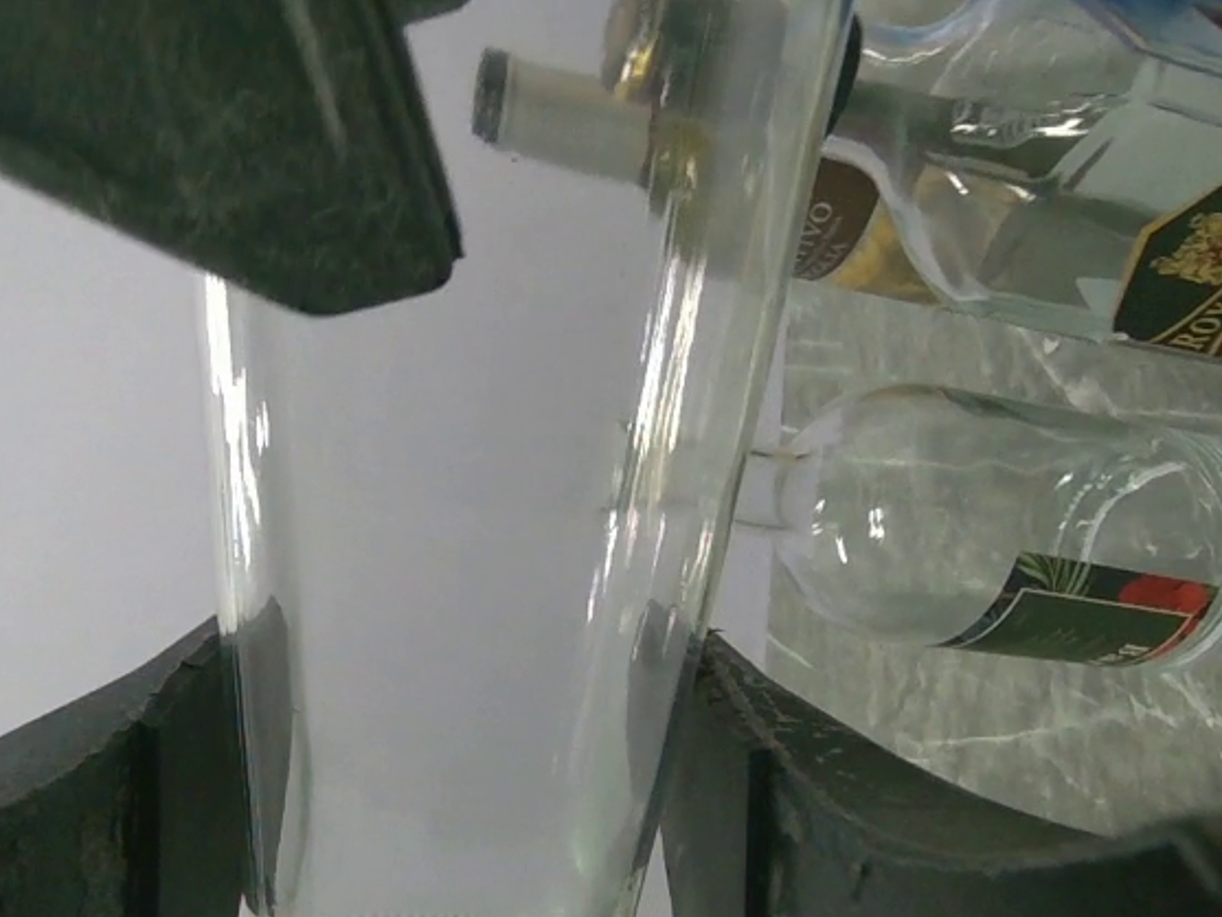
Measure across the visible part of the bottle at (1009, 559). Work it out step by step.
True size ≈ 8.3 cm
Edge pixels: (999, 652), (1027, 405)
Size in the image = sqrt((1027 - 999)^2 + (652 - 405)^2) = 249 px
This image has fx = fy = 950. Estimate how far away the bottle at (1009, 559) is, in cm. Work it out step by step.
Depth = focal length * true size / size in the image = 950 * 8.3 / 249 = 31.7 cm
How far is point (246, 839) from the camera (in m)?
0.12
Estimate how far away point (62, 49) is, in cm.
5.7
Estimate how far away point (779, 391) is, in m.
0.70
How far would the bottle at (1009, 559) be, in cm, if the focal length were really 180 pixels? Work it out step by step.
Depth = focal length * true size / size in the image = 180 * 8.3 / 249 = 6.0 cm
